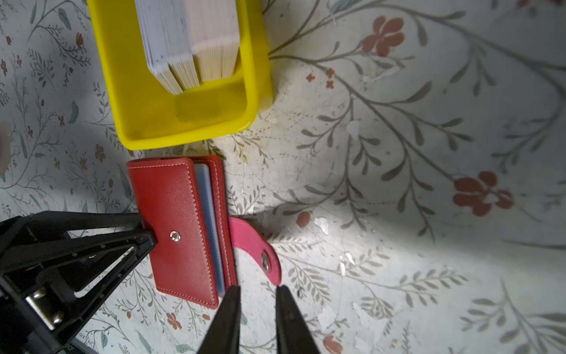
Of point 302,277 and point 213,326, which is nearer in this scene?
point 213,326

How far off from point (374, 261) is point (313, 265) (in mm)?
34

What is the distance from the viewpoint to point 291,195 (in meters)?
0.134

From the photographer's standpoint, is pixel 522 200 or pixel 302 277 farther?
pixel 302 277

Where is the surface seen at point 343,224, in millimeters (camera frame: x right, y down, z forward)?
(32, 25, 128)

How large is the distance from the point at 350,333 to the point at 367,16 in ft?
0.523

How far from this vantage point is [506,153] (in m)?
0.098

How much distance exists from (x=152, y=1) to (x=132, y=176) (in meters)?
0.110

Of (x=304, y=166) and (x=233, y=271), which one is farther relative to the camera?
(x=233, y=271)

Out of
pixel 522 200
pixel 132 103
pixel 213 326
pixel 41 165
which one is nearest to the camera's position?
pixel 213 326

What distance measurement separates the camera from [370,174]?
0.117 m

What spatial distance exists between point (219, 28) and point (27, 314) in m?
0.173

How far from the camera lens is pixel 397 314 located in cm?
12.8

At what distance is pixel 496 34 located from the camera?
0.298 feet

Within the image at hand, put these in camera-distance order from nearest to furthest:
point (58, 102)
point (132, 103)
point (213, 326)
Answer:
point (213, 326)
point (132, 103)
point (58, 102)

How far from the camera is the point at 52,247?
123 millimetres

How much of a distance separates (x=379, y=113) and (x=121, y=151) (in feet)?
0.673

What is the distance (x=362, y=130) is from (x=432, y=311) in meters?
0.092

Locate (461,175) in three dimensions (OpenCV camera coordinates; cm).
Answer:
(7.6, -0.1, 10.4)

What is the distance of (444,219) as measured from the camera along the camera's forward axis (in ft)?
0.361

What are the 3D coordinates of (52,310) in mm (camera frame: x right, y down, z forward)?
(-139, 75, 121)

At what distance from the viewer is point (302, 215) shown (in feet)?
0.442

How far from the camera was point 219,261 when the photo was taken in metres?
0.152
